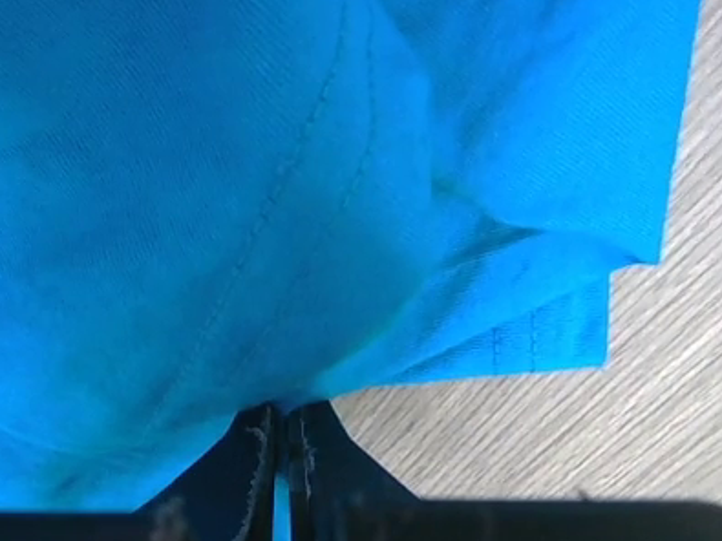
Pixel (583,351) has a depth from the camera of 140 mm.
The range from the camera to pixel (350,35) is 108 mm.
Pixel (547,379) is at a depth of 146 mm.
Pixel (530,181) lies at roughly 120 mm from the camera.
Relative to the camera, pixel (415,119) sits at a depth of 116 mm.
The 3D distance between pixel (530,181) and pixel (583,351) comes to 39 mm.
